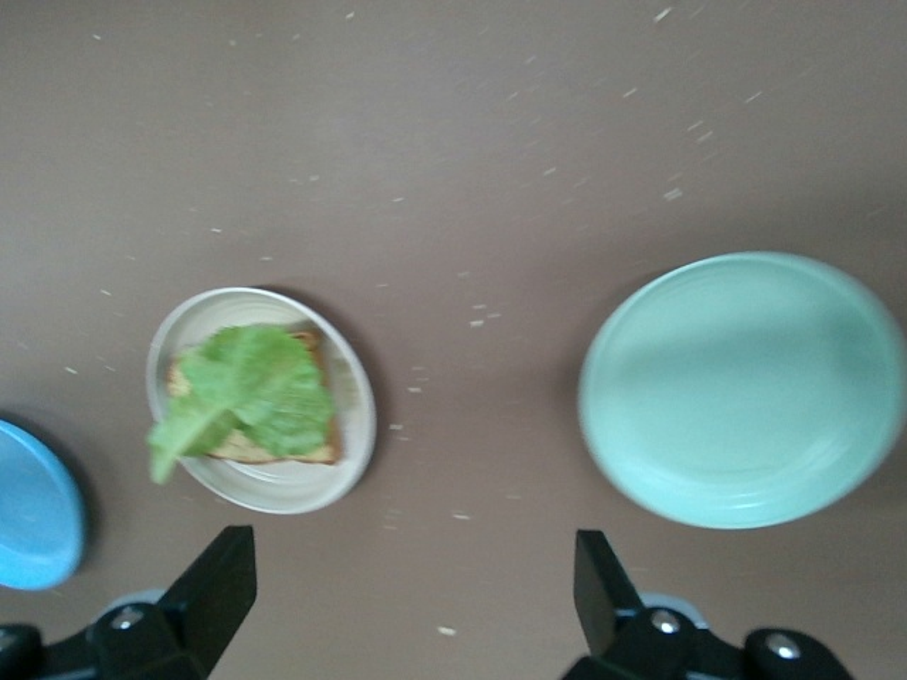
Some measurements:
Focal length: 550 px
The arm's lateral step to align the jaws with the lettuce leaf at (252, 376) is 14.3 centimetres left.
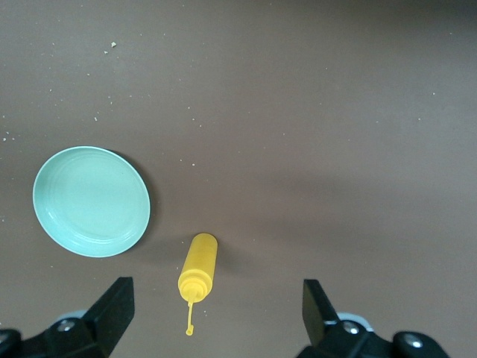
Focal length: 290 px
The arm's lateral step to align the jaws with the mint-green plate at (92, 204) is 25.0 centimetres left.
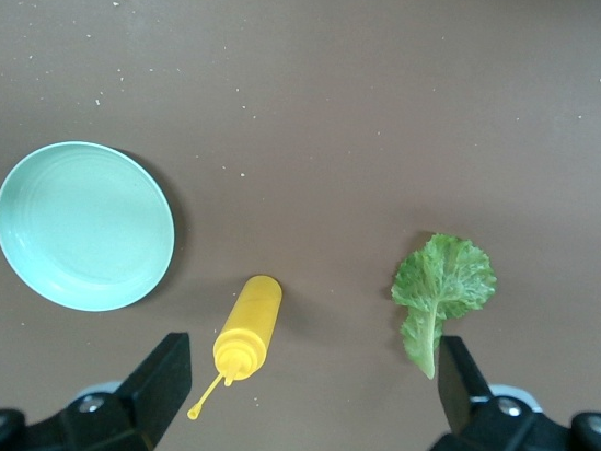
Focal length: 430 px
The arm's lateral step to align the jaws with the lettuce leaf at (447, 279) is 13.3 centimetres right.
